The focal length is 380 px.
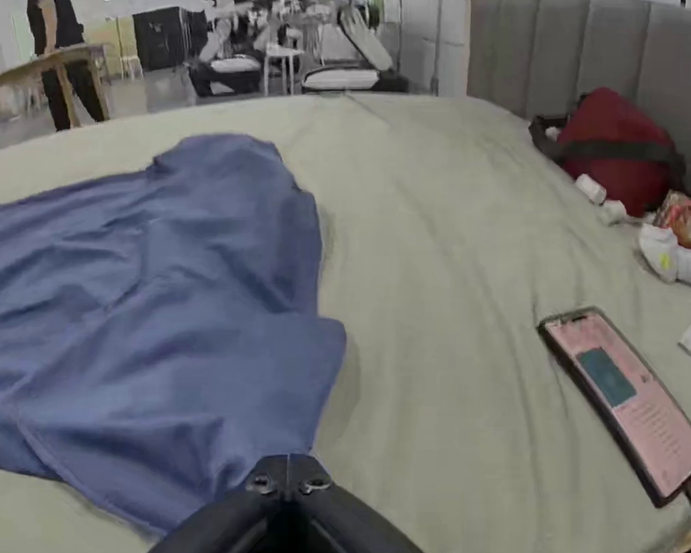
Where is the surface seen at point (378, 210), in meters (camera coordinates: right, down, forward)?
(0.038, -0.073, 0.417)

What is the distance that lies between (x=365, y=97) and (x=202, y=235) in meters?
0.843

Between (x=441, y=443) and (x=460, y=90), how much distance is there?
10.415 ft

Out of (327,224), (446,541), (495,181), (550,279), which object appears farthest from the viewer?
(495,181)

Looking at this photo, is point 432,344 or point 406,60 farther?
point 406,60

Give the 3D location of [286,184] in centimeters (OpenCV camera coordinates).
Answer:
(-6.0, -9.8, 39.1)

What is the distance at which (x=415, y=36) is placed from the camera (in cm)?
315.2

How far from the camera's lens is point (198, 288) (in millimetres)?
276

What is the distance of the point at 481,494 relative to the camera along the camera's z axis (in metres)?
0.176

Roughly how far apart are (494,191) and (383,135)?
0.262 meters

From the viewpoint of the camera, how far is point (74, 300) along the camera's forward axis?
0.890 ft

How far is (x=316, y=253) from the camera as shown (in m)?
0.336

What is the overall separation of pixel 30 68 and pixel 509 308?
2.091 m

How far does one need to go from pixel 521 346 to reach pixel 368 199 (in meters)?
0.248

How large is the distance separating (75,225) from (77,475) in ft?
1.087

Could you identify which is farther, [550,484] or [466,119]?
[466,119]

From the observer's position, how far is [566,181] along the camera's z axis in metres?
0.544

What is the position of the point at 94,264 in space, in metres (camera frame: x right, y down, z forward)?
(-0.240, -0.015, 0.311)

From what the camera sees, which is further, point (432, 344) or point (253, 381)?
point (432, 344)

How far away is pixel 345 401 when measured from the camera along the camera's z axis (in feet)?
0.728

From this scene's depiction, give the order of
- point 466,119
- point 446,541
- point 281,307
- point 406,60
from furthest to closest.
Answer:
1. point 406,60
2. point 466,119
3. point 281,307
4. point 446,541

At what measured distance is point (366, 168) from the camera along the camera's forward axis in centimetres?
51.9

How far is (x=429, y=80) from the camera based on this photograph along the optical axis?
3142mm
